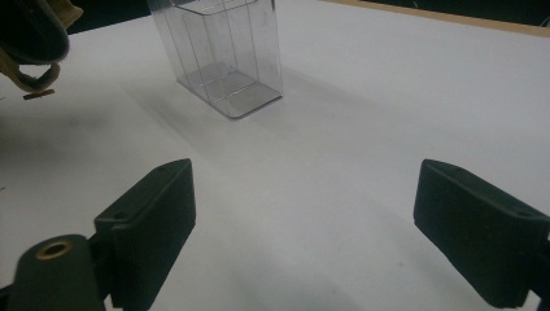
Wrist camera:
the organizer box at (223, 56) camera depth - 20.9 centimeters
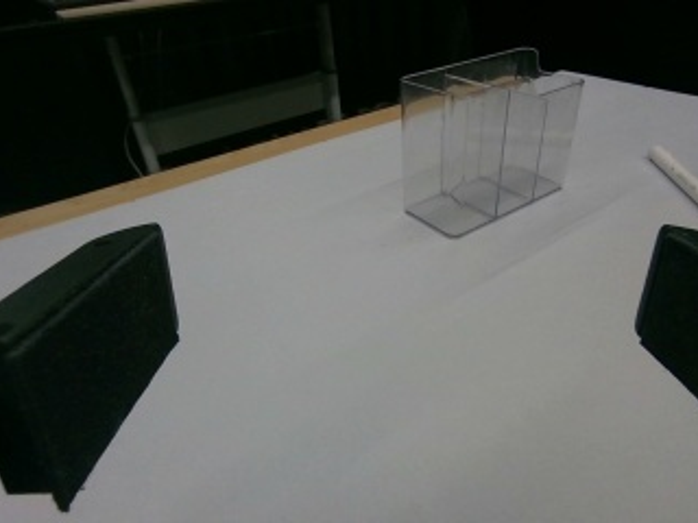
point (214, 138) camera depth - 185.3 centimeters
